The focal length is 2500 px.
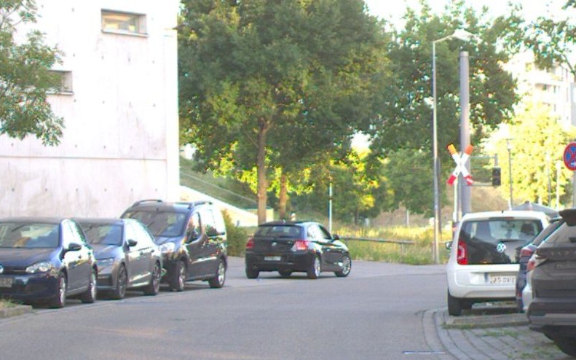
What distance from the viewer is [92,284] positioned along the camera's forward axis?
40.9m

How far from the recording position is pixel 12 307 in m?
35.7

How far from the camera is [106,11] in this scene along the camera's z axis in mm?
57928

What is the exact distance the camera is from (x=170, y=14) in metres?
60.6

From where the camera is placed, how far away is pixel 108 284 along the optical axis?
42.4 m
